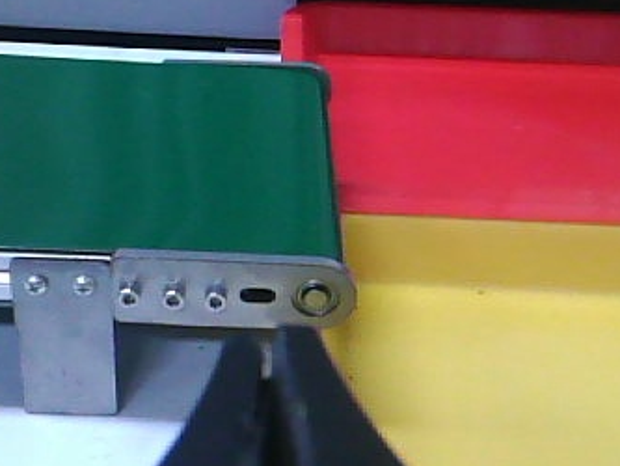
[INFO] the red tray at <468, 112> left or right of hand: Right
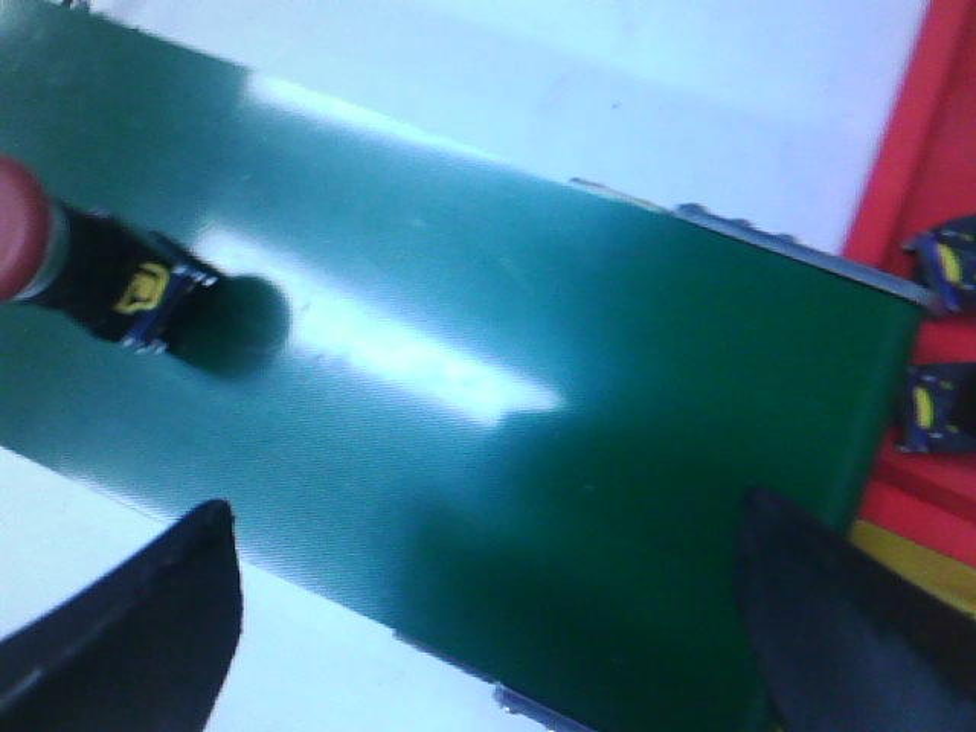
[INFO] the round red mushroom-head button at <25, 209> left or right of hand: Left
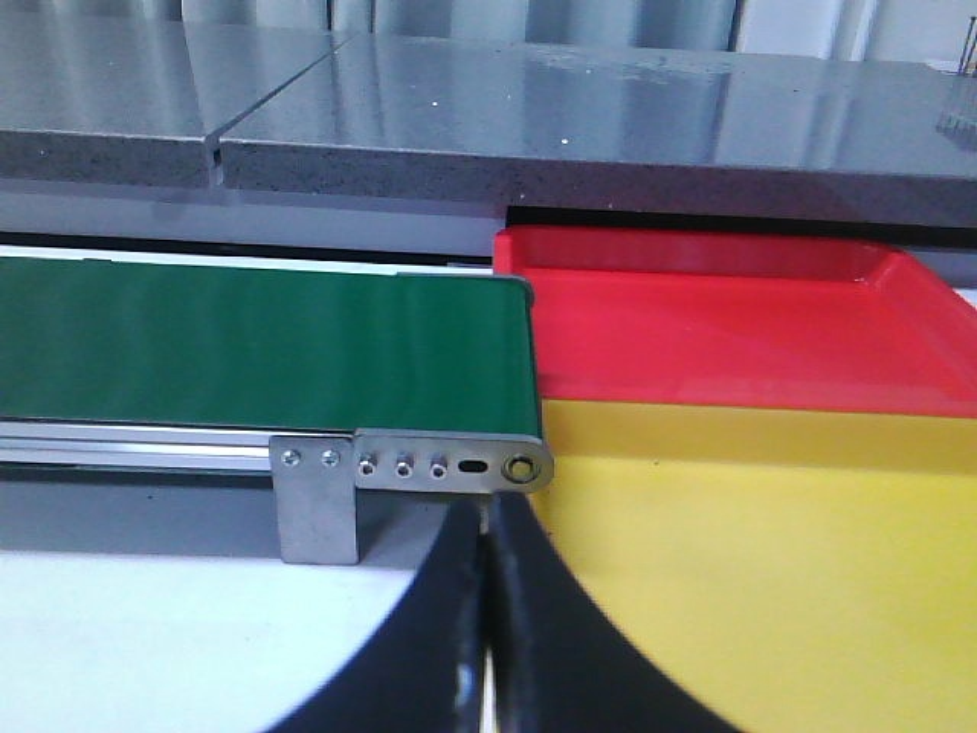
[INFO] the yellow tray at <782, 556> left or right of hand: Right
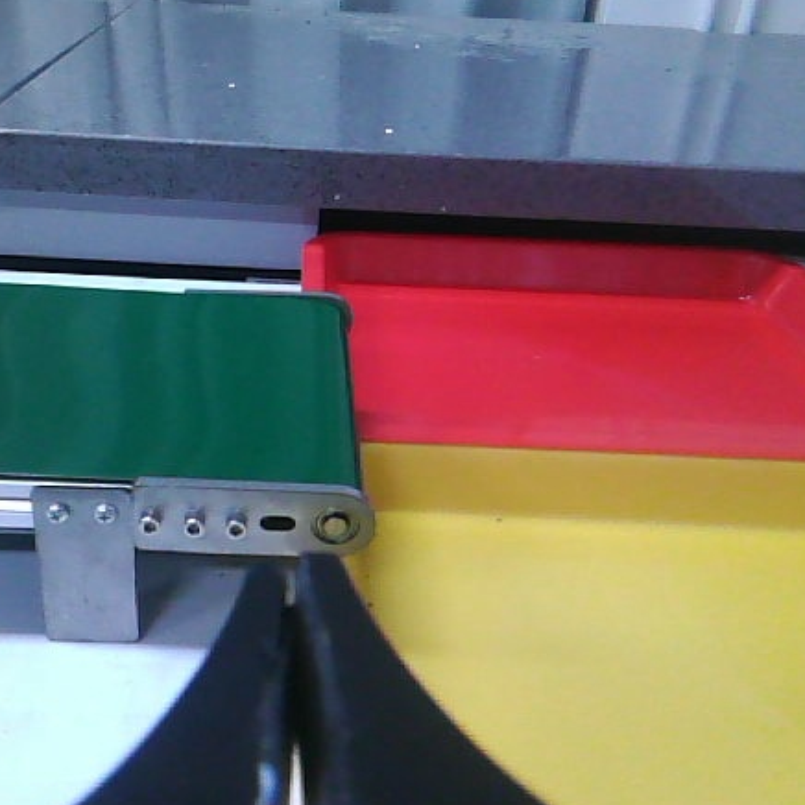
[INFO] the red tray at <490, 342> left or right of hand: Right
